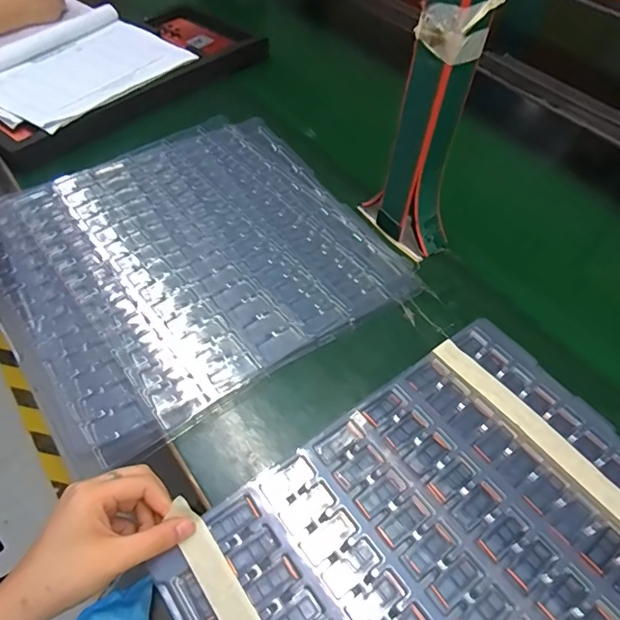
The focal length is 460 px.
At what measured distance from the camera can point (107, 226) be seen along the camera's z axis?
572 millimetres

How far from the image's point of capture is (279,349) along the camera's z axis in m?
0.466

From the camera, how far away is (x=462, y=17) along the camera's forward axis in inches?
15.49

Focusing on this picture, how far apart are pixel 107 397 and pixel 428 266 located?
378mm

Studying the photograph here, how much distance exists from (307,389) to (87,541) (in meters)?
0.221

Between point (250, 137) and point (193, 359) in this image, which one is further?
point (250, 137)

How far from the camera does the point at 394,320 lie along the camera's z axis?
1.651 ft

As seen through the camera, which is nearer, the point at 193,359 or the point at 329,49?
the point at 193,359

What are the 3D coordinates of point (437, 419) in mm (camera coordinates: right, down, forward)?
(117, 101, 424)

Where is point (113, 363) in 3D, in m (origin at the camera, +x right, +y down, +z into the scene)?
(-0.194, 0.053, 0.452)

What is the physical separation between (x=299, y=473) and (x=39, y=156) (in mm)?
586

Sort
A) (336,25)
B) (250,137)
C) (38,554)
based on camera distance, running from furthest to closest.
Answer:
(336,25) → (250,137) → (38,554)

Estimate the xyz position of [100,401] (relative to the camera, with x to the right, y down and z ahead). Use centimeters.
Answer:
(-19.6, 8.6, 42.6)

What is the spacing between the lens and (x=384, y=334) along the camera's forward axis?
0.493m

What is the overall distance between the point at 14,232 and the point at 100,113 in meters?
0.243

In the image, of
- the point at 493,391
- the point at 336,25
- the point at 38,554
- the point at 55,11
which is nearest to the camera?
the point at 38,554

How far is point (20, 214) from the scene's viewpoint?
1.864 ft

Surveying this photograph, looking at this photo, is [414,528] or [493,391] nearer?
[414,528]

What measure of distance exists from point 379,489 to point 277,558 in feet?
0.329

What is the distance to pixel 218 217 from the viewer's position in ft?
1.904

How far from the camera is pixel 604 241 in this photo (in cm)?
143.4

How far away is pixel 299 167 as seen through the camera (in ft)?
2.133

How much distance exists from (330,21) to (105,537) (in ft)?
5.661
